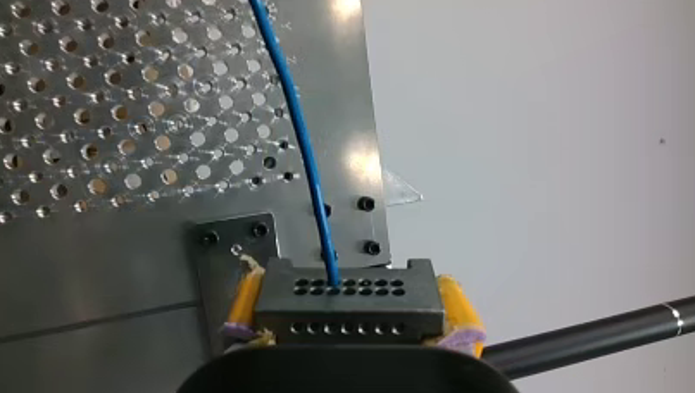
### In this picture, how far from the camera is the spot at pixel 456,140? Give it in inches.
about 14.7 in

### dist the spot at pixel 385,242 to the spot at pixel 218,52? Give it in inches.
about 6.2 in

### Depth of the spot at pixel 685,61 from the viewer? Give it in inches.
about 16.2 in

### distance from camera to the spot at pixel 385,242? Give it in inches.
about 13.6 in

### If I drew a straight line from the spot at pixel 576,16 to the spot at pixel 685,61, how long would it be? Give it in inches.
about 4.2 in

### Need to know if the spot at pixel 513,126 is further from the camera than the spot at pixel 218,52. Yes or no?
yes

